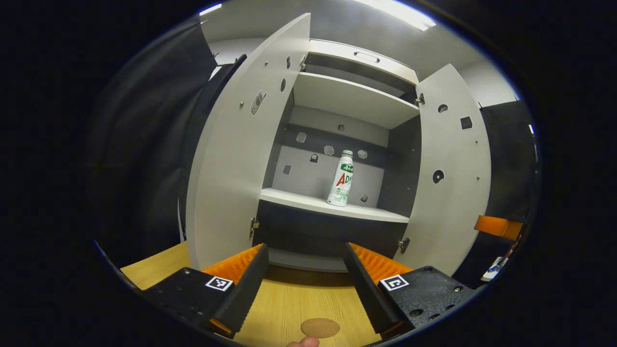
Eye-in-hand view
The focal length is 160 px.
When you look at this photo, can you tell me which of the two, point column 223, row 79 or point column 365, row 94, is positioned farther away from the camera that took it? Of point column 223, row 79 and point column 365, row 94, the camera is farther from point column 223, row 79.
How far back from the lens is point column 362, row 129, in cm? From where the picture was taken, point column 362, row 129 is about 66.9 cm away.
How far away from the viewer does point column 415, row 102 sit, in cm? Point column 415, row 102 lies at roughly 42.2 cm from the camera.
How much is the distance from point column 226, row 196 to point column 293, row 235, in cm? Straight-line distance, point column 226, row 196 to point column 293, row 235: 52.3 cm.
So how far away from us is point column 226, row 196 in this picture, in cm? Point column 226, row 196 sits 18.9 cm from the camera.
